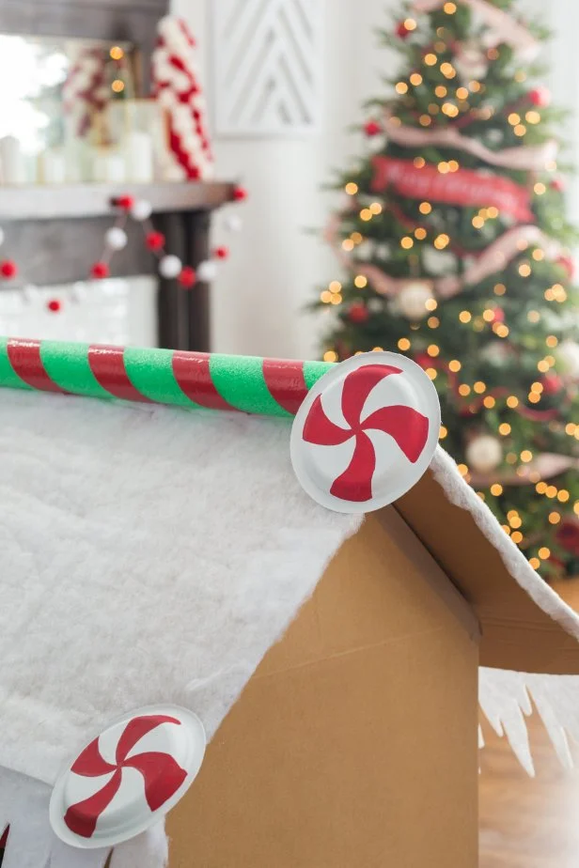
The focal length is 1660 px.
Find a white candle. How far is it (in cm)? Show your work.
Location: (139, 157)
Edge pixels: (137, 130), (142, 183)
Apparent size = √((142 - 137)² + (183 - 130)²) = 53 px
True size ≈ 12.0 cm
Distance = focal length × true size / apparent size = 1660 × 12.0 / 53 = 375.8 cm
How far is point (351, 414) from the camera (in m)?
1.55
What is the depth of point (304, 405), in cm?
156.4
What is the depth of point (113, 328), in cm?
393.1
